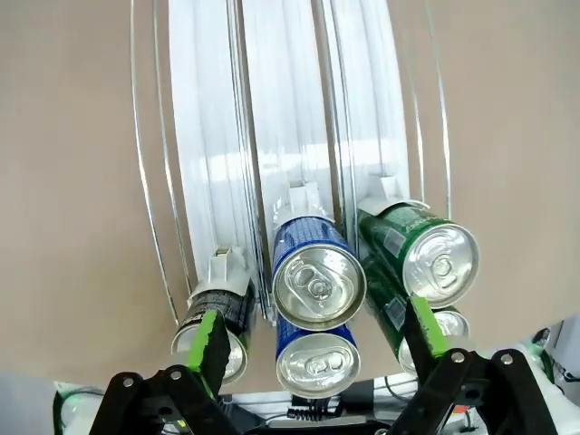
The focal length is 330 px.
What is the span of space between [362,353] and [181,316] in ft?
0.671

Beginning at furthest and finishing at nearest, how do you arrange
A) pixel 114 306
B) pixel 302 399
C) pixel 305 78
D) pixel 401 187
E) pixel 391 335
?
pixel 302 399
pixel 114 306
pixel 401 187
pixel 305 78
pixel 391 335

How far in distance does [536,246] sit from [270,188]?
1.094ft

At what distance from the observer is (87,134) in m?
0.285

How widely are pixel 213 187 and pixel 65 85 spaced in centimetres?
20.6

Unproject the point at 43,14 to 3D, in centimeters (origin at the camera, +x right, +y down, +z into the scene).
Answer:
(-29.1, -24.6, 24.9)

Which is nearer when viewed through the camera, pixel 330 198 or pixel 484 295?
pixel 330 198

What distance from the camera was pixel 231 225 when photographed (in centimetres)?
30.3

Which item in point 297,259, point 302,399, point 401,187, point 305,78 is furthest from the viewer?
point 302,399

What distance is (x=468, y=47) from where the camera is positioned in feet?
0.905

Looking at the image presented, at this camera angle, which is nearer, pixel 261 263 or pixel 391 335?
pixel 391 335

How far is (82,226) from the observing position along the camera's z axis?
12.05 inches

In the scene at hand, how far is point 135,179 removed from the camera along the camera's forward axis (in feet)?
0.975

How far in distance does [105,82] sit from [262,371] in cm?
35.5

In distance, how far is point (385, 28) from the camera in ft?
0.879

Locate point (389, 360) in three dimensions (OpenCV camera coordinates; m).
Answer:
(0.117, 0.162, 0.349)

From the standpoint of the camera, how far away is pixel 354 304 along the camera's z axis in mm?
176

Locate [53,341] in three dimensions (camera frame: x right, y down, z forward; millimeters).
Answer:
(-317, 161, 340)

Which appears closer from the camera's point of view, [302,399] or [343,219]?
[343,219]

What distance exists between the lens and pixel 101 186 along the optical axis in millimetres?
297

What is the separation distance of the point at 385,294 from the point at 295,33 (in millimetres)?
238

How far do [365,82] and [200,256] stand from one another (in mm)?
227

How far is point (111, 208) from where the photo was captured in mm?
303
